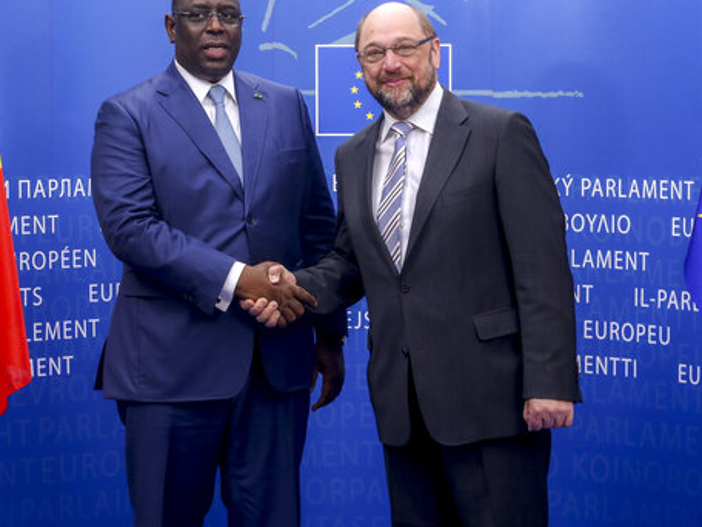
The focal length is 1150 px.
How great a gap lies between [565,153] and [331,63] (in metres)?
0.90

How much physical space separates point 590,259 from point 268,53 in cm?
137

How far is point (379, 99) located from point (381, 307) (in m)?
0.50

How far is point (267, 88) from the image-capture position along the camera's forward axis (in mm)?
3129

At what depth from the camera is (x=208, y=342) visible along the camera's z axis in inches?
115

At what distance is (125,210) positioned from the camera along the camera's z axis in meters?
2.87

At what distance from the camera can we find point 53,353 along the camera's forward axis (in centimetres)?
406

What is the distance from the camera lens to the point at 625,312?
3995mm

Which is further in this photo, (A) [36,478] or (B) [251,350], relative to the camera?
(A) [36,478]

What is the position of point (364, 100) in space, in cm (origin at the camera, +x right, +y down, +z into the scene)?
(5, -59, 416)

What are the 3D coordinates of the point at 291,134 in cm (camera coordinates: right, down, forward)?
(-16, -35, 310)

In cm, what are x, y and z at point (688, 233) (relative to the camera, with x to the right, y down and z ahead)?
(113, -10, 384)

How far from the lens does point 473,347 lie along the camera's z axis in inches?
105

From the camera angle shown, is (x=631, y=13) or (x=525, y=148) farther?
(x=631, y=13)

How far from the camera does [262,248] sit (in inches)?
117

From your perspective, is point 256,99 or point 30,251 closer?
point 256,99

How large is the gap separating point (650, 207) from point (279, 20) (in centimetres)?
148

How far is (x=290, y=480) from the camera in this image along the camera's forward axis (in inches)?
121

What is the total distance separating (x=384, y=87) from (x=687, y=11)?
1558mm

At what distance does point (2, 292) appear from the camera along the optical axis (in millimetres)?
3258

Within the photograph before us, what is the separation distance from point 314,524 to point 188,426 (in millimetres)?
1511
